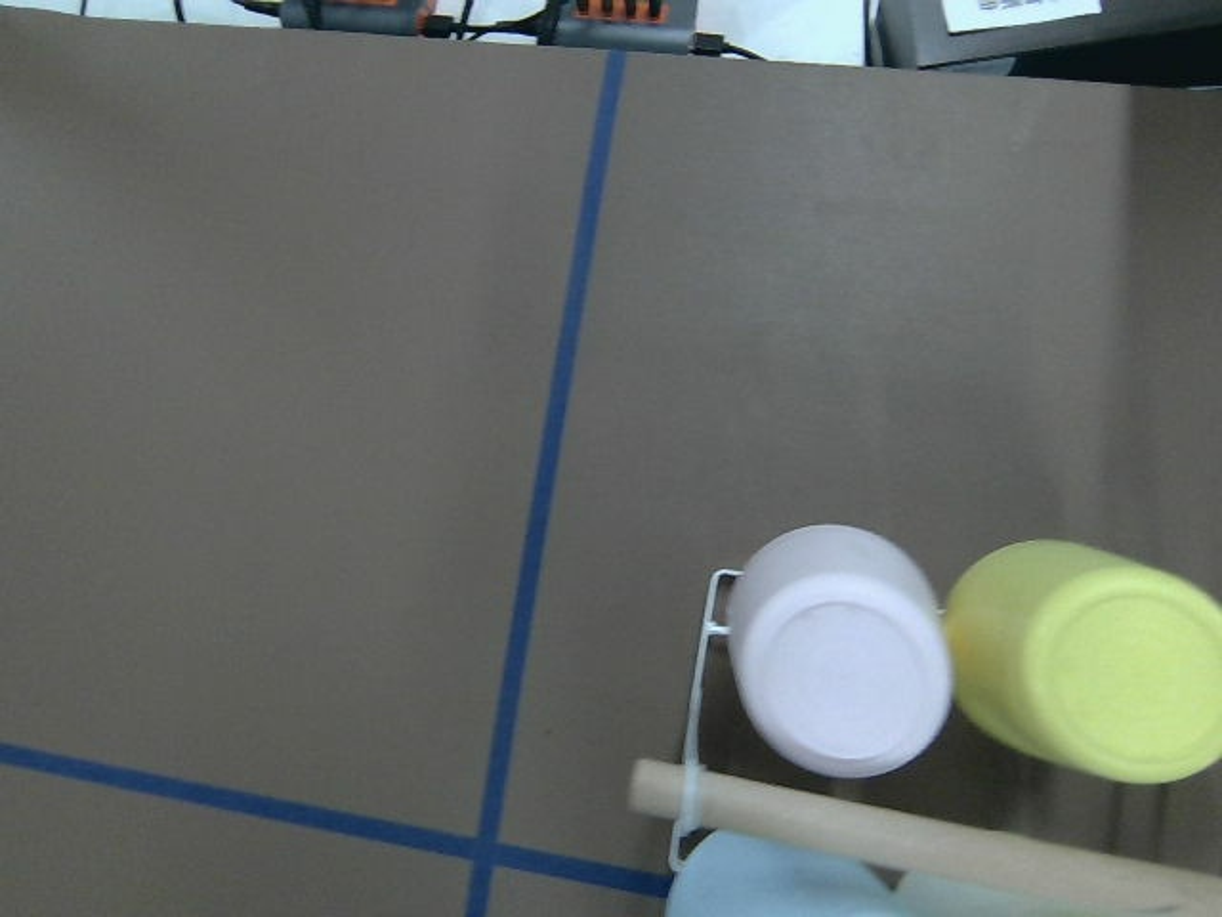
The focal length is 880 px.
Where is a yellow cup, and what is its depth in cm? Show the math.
Position in the image: (1083, 648)
Edges: (1060, 762), (1119, 556)
Size in pixels = √((1119 - 1060)² + (762 - 556)²) = 214 px
True size ≈ 5.9 cm
Distance = focal length × true size / size in pixels = 880 × 5.9 / 214 = 24.3 cm
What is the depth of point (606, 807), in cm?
39.7
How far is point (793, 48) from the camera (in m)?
0.555
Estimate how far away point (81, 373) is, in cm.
46.4
